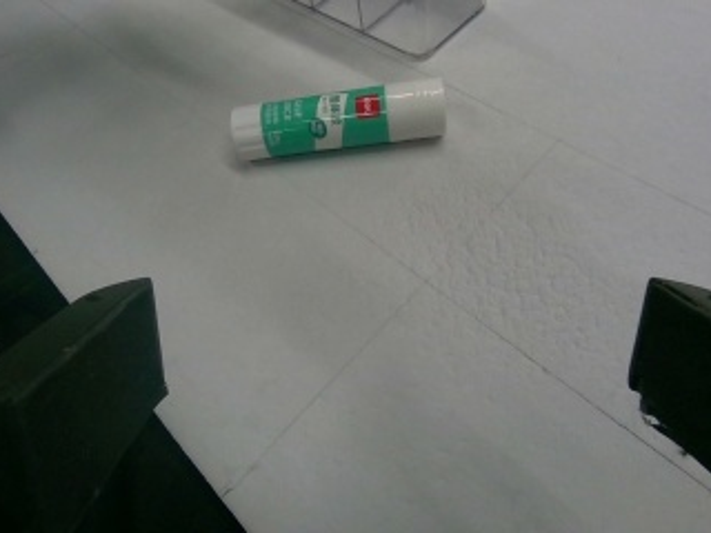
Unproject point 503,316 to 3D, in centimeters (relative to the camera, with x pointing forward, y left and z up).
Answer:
(18.1, -5.5, -1.9)

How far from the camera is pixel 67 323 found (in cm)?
7.3

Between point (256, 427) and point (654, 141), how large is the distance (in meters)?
0.203

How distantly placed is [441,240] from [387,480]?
3.71 inches

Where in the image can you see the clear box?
[403, 25]

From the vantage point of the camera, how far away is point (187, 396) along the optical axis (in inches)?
7.28

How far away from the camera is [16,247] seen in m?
0.252

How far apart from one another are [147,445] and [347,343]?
8.4cm

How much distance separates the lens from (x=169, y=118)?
0.857 ft

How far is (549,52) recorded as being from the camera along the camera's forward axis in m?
0.243

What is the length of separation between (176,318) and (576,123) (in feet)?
0.644

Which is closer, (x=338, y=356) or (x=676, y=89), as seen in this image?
(x=338, y=356)

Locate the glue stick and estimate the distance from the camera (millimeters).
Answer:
(334, 116), 211 millimeters

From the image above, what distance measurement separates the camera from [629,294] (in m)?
0.178

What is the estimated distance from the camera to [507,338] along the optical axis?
0.177 m

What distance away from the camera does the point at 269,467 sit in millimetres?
168

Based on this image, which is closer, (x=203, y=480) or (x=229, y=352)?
(x=203, y=480)

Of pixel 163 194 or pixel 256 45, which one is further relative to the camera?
pixel 256 45

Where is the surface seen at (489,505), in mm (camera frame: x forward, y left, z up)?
(152, -42, -75)
